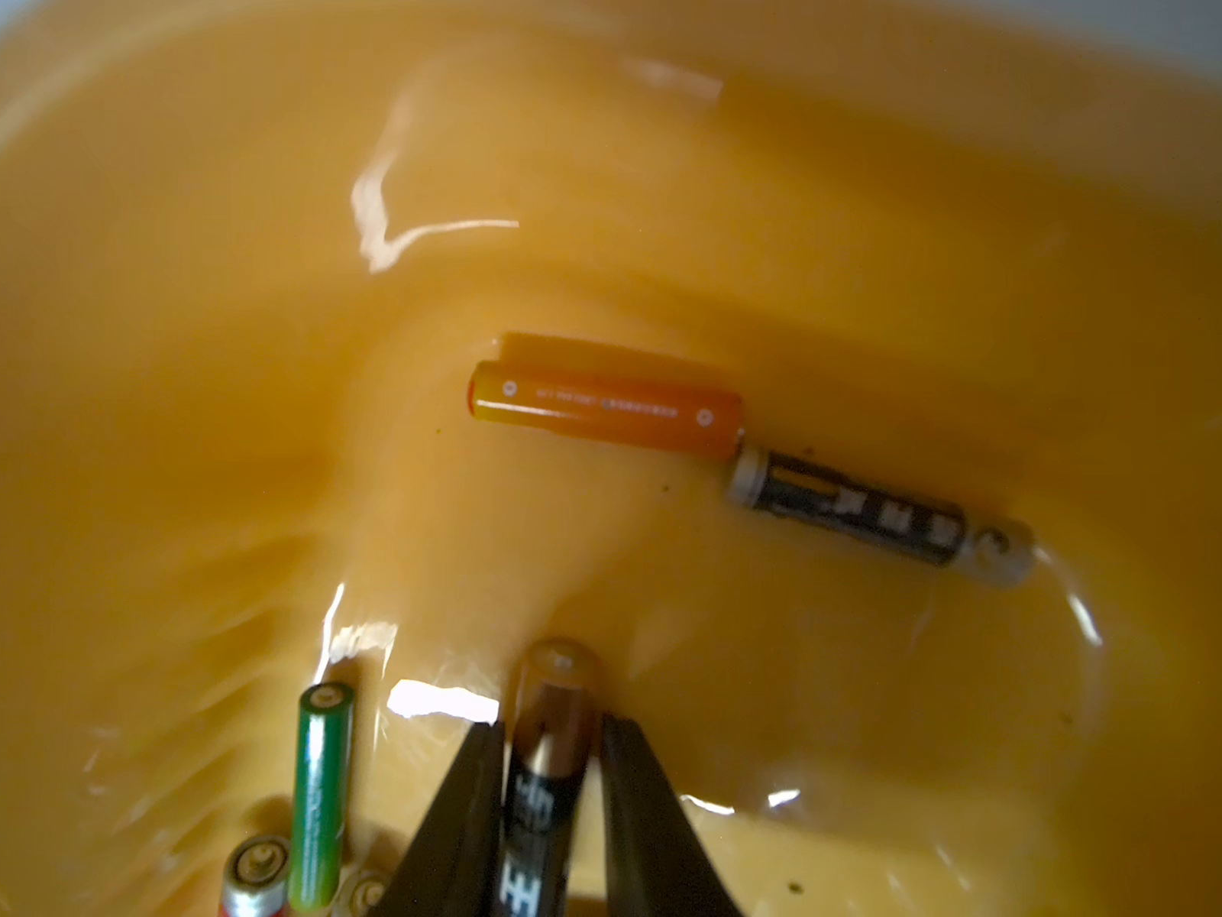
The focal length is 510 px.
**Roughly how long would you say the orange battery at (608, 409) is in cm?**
~4.3 centimeters.

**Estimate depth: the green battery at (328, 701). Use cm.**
~10.1 centimeters.

